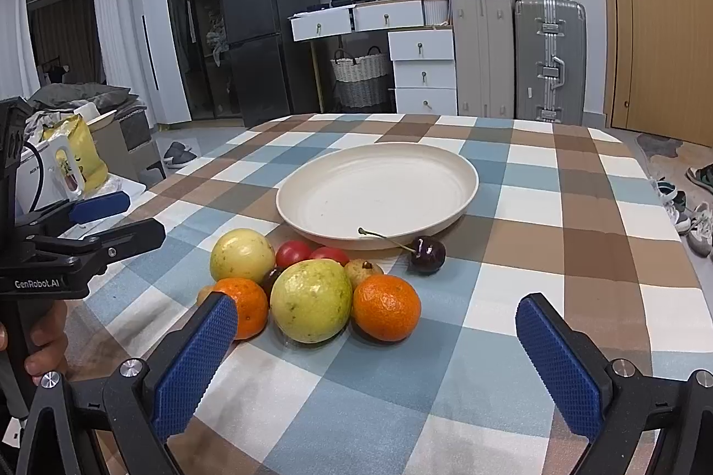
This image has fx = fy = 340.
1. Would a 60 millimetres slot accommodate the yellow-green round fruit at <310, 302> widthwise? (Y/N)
Y.
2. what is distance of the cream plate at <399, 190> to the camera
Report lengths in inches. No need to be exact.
14 inches.
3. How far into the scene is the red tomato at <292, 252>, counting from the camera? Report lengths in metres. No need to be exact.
0.24 metres.
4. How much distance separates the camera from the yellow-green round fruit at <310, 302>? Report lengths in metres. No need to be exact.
0.18 metres.
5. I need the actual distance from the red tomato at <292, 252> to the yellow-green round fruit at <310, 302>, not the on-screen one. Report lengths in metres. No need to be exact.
0.07 metres.
